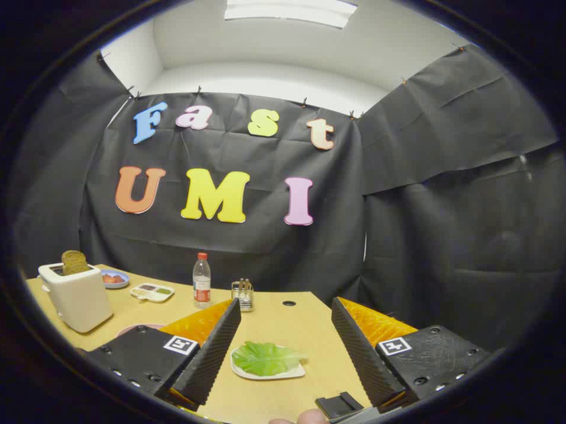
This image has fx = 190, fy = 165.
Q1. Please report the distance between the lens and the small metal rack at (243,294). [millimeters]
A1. 600

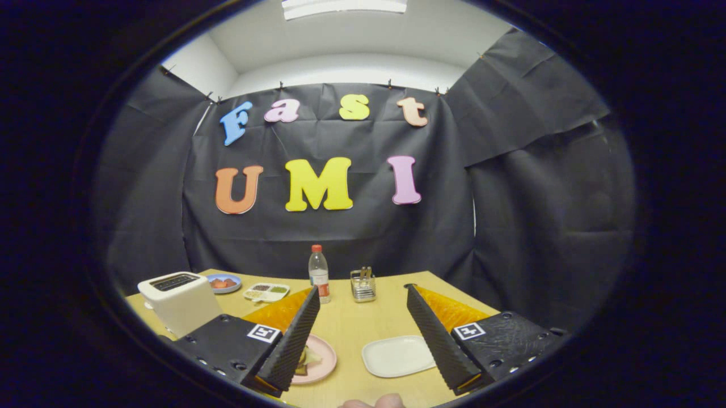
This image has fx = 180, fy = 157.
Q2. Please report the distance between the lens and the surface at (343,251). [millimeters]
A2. 913

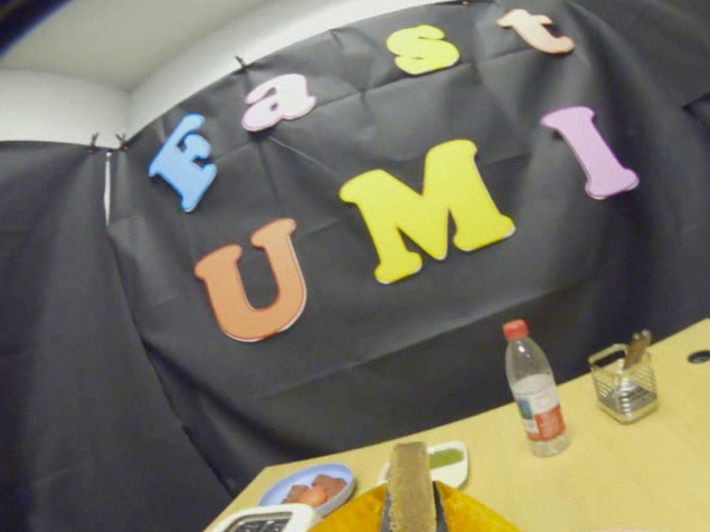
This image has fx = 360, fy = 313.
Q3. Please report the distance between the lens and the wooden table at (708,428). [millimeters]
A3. 234

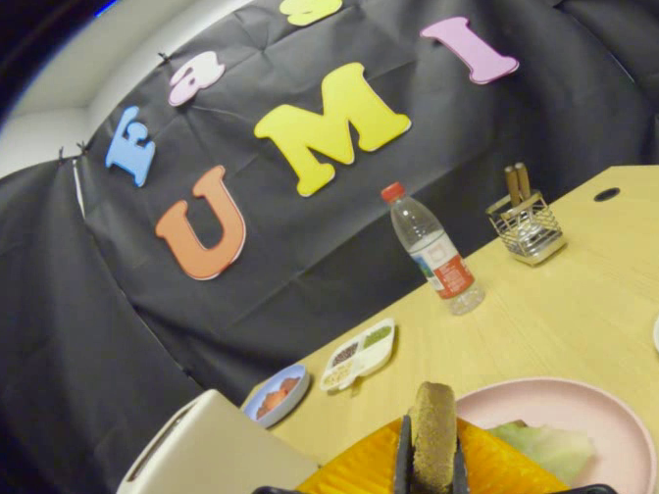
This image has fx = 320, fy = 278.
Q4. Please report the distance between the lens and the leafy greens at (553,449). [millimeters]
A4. 108

